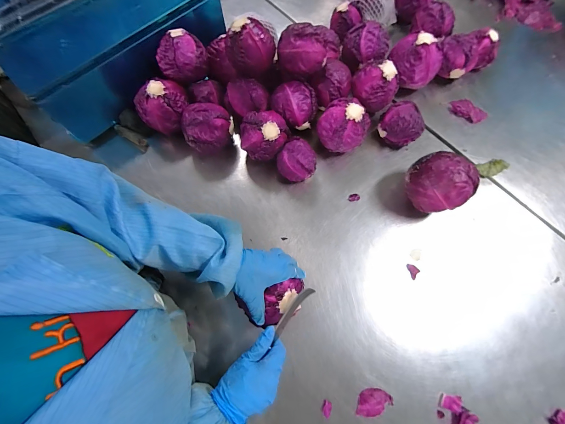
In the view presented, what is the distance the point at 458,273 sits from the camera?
1.896 feet

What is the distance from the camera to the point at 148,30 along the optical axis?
604 mm

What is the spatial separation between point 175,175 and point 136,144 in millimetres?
146

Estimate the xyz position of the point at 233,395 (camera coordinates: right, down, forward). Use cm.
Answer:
(-7.0, 25.9, 36.7)

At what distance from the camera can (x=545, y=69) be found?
776 millimetres

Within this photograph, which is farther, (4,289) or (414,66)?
(414,66)

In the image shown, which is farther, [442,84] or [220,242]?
[442,84]

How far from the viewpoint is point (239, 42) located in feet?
1.83

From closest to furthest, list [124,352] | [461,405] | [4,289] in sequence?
[4,289]
[124,352]
[461,405]

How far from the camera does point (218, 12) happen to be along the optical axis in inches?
29.58

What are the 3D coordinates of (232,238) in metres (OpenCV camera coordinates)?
(-0.073, 0.039, 0.379)

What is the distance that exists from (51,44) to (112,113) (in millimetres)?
203

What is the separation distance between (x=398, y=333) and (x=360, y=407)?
0.16 m

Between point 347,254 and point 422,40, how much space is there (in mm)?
555

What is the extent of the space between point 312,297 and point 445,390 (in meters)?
0.30

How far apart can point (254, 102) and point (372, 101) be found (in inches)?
11.65

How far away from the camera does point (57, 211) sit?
250 millimetres

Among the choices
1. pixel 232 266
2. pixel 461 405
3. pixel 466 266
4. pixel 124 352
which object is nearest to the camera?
pixel 124 352

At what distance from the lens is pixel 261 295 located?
0.42 m

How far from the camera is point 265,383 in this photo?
38.2 centimetres

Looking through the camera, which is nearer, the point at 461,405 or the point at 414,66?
the point at 461,405

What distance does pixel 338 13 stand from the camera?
73.1cm

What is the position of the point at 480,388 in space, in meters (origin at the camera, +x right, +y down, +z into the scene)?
(0.383, 0.342, 0.503)
